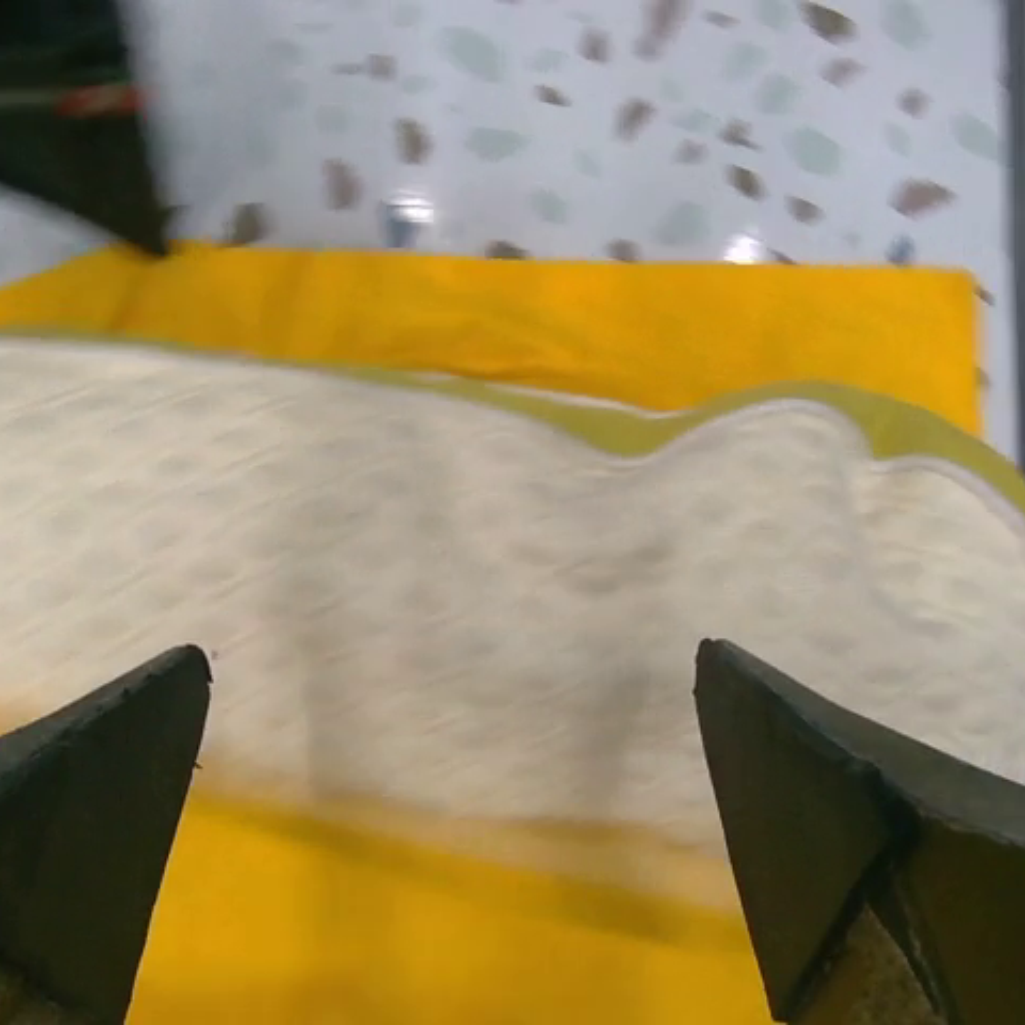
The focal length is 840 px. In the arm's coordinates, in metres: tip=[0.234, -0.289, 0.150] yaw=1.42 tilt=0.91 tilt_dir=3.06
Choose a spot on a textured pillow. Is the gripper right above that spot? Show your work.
Textured pillow: pixel (449, 588)
Spot straight below the gripper: (480, 636)
Error right in the image ≈ -0.008 m
Error up in the image ≈ 0.012 m
Image right, in the arm's axes = (cos(yaw), sin(yaw)) = (cos(1.42), sin(1.42)) = (0.150, 0.989)
Image up, in the arm's axes = (-sin(yaw), cos(yaw)) = (-0.989, 0.150)
Move = error right × image right + error up × image up = -0.008 × (0.150, 0.989) + 0.012 × (-0.989, 0.150) = (-0.013, -0.006) m
New position = tip + move = (0.234, -0.289) + (-0.013, -0.006) = (0.221, -0.295) m
Distance to move = √((-0.013)² + (-0.006)²) = 0.014 m
Lined up (within 0.02 m)? 0.014 < 0.02, so yes
